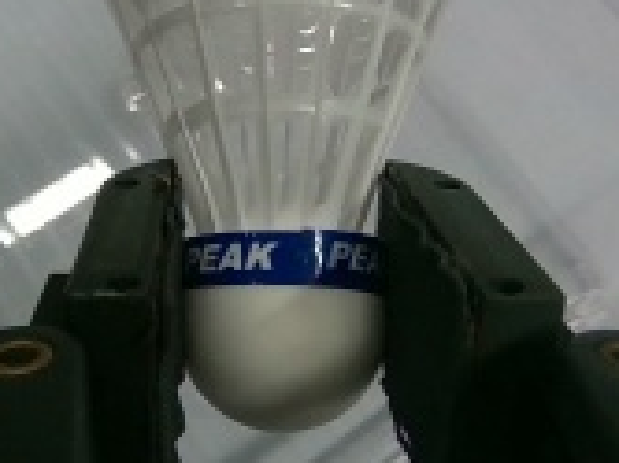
what's the real distance the white shuttlecock near (279,38) to the point at (50,57)
1: 6 inches
2: 11 inches
3: 18 inches
-> 1
what's the real distance the point at (550,124) to the point at (157,383)
1: 55 inches
2: 15 inches
3: 8 inches
4: 29 inches
-> 3
what's the real distance the point at (587,320) to the point at (335,209)
1: 3 inches
2: 4 inches
3: 6 inches
-> 3
Is the point at (50,57) further back in the scene than the point at (365,42)?
1: Yes
2: No
-> 1
Depth reading at the point at (157,383)? A rough figure will do.
-> 3 inches
Tell me the distance between the camera and the white shuttlecock near (279,38).
1: 4 inches
2: 2 inches
-> 1
Is the point at (550,124) nearer the camera than the point at (265,412), or is it the reverse?
1: the point at (550,124)
2: the point at (265,412)
-> 2
